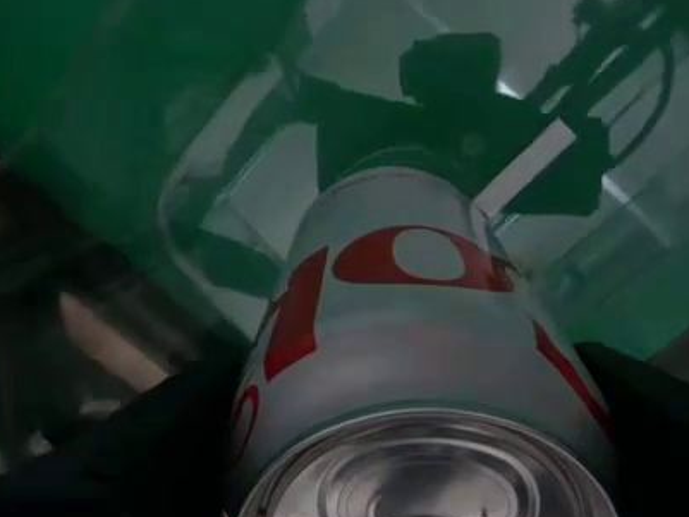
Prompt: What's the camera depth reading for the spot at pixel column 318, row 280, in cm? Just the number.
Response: 10.3

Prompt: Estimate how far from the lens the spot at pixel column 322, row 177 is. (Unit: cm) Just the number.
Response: 21.7

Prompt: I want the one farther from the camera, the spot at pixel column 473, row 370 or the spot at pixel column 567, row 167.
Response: spot at pixel column 567, row 167

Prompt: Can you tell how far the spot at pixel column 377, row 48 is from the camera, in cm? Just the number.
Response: 20.0

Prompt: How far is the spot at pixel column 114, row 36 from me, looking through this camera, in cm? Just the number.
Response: 20.8

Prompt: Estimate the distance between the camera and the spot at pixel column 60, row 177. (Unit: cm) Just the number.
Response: 22.9

